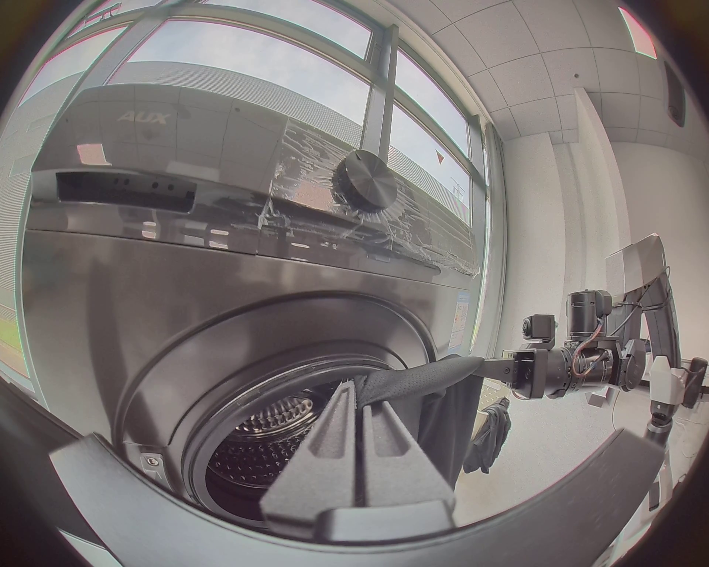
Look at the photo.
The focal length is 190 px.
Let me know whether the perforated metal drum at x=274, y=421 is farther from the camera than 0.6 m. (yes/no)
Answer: No.
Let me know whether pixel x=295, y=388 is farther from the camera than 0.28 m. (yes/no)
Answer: No.
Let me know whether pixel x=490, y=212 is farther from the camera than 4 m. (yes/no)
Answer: No.
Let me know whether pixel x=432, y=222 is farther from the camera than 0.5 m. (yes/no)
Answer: No.
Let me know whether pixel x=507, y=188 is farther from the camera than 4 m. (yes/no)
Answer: No.
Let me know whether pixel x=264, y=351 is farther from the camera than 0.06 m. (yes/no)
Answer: Yes.
